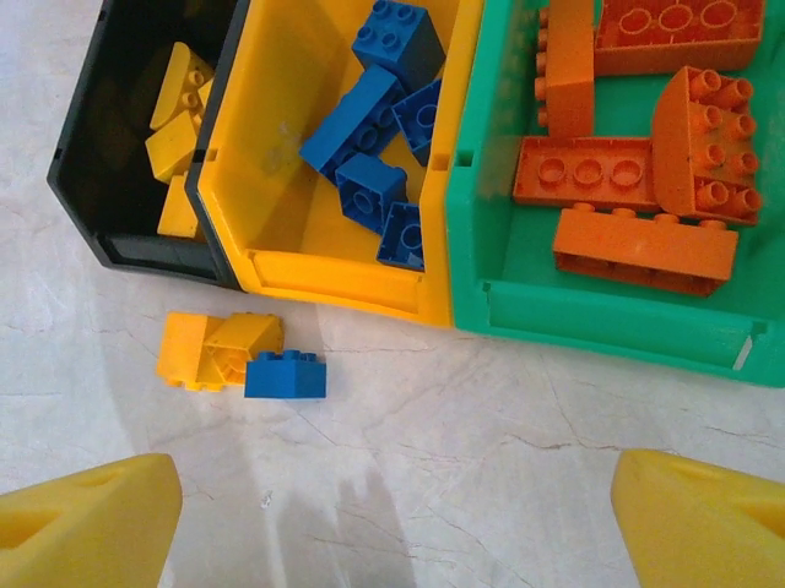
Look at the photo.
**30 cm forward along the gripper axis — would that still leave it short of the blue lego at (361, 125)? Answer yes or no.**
no

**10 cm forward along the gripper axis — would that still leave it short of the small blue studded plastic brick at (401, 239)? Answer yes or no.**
yes

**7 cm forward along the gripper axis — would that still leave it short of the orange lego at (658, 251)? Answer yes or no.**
yes

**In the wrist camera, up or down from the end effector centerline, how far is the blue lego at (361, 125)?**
4.0 cm up

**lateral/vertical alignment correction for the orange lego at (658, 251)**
10.2 cm to the right / 0.6 cm up

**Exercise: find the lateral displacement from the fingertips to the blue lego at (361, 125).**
1.6 cm to the left

